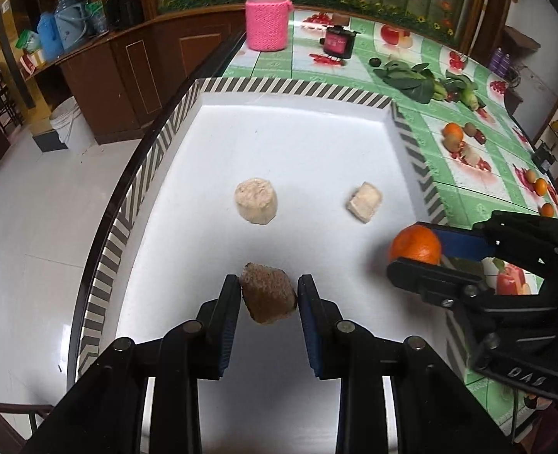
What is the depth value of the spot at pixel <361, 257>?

16.3 centimetres

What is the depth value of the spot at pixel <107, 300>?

11.5 centimetres

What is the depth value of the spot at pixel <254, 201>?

15.9 centimetres

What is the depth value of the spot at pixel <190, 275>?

14.9 centimetres

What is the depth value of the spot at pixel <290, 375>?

12.3 centimetres

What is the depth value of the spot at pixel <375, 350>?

6.6 centimetres

